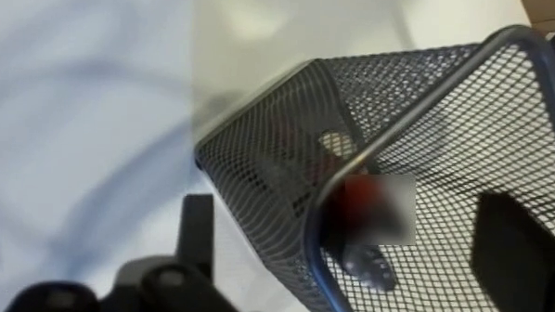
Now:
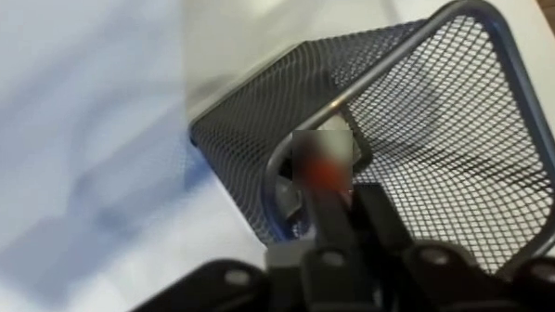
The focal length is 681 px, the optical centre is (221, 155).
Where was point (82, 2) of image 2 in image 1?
out of view
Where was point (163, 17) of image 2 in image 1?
[149, 19]
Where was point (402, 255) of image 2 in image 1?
on the gripper
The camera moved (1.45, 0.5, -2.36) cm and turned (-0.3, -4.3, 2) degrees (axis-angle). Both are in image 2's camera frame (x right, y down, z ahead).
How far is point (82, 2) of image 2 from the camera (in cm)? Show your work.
Match in image 1: out of view, so can't triangulate
Depth by eye ≈ 27.4 cm
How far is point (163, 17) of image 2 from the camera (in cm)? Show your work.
Match in image 1: (149, 19)
Lens distortion: small
Without the rotation = (149, 19) rotated by (0.3, 4.3, -2) degrees = (196, 18)
Disparity in x = 196 - 163 = 33 px
Pixels from centre = 196 - 221 = -25 px
Depth = (focal length * move right - pixels from centre * move ahead) / disparity = (681 * 1.45 - (-25) * (-2.36)) / 33 = (987.45 - 59) / 33 = 928.45 / 33 = 28.1 cm
